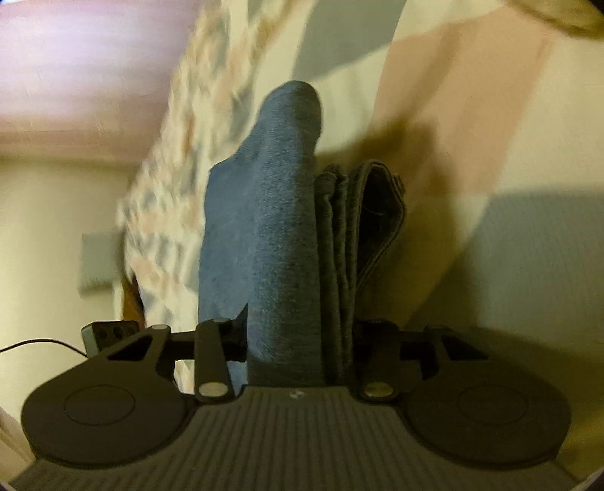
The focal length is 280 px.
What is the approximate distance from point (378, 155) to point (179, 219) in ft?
2.01

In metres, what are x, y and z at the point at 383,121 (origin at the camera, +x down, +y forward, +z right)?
(-0.076, 0.159, 0.054)

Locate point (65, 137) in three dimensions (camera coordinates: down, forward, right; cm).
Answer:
(-85.5, 157.6, -187.5)

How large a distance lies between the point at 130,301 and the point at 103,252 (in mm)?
757

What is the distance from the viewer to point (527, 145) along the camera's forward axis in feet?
0.27

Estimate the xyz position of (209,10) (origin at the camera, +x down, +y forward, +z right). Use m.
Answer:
(-0.841, 0.723, -0.319)

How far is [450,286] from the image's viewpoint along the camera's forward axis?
0.390ft

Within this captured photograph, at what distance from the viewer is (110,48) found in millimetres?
1198

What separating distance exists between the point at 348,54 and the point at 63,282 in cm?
212.2

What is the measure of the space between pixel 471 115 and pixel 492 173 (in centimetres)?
3.5

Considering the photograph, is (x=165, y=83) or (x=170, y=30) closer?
(x=170, y=30)

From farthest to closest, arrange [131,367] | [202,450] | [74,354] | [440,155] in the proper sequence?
[74,354] → [440,155] → [131,367] → [202,450]

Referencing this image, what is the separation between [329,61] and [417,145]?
11.9 cm

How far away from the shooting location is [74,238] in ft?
5.30

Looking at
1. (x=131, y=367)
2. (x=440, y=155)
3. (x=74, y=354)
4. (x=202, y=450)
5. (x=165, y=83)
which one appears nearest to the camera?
(x=202, y=450)

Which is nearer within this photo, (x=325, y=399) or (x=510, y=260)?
(x=325, y=399)

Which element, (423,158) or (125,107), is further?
(125,107)

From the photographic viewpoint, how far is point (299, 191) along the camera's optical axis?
91 mm

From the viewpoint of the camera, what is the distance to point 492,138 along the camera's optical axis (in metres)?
0.10

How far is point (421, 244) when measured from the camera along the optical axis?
0.13 m

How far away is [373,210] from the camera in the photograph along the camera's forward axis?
0.12 meters

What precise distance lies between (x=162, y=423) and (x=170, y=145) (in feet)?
3.36

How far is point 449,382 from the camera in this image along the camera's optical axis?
54mm
